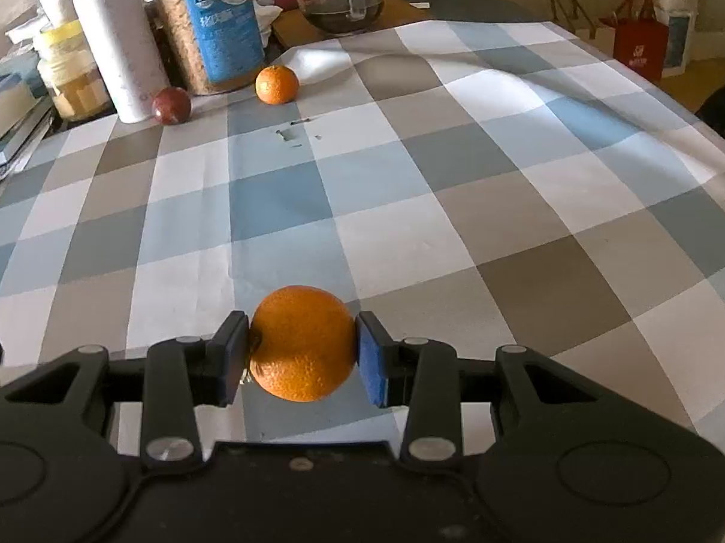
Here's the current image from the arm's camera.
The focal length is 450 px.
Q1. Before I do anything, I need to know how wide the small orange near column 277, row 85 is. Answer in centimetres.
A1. 3.8 cm

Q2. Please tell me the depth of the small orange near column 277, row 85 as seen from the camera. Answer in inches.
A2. 14.7 in

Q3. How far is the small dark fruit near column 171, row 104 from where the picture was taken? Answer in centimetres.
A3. 38.0 cm

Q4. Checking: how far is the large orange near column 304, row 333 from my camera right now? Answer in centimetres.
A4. 12.3 cm

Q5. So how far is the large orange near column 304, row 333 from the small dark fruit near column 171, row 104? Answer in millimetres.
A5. 311 mm

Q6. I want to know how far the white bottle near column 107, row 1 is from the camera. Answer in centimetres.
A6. 34.7 cm

